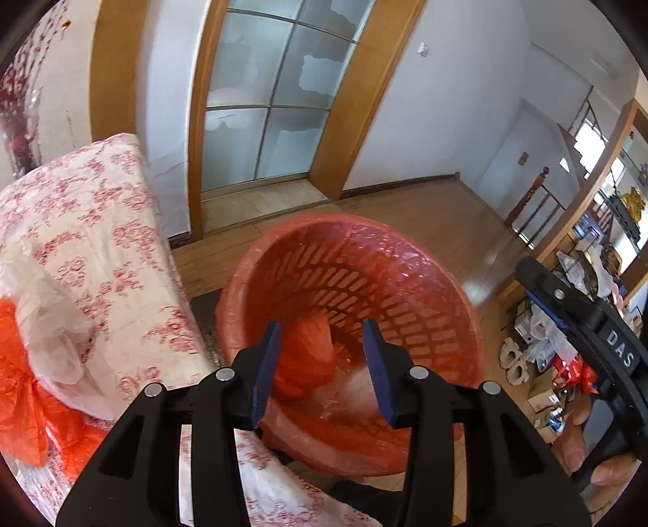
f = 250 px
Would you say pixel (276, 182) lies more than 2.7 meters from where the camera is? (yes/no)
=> no
